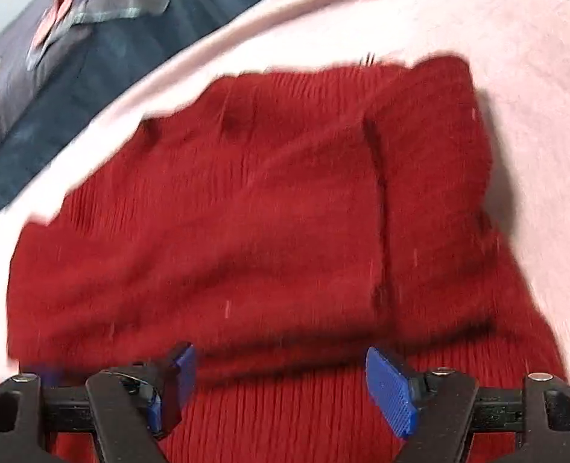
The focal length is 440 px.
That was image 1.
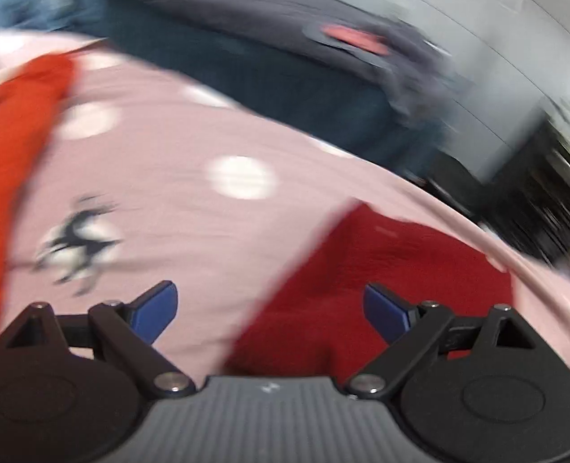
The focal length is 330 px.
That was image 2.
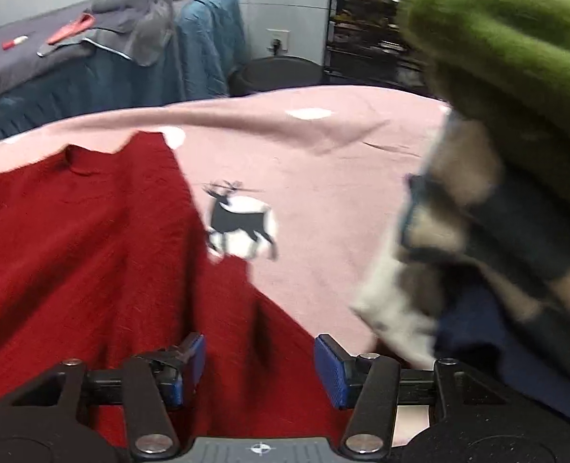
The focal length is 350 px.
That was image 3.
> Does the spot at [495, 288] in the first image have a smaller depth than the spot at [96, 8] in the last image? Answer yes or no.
yes
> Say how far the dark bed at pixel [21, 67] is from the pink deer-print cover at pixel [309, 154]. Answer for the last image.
915 millimetres
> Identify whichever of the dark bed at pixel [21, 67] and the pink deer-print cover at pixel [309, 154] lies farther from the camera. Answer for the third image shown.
the dark bed
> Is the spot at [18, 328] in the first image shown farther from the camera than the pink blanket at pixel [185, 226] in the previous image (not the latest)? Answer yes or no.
yes
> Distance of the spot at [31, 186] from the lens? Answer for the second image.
235 millimetres
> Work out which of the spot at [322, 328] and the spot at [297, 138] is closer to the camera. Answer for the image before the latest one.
the spot at [322, 328]
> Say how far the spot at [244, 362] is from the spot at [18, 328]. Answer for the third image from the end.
268 millimetres
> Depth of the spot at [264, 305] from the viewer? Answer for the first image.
257 millimetres
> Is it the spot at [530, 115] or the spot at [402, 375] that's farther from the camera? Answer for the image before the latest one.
the spot at [530, 115]
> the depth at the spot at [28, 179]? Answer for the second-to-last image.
237 millimetres
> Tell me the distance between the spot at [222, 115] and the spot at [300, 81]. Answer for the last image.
716 millimetres
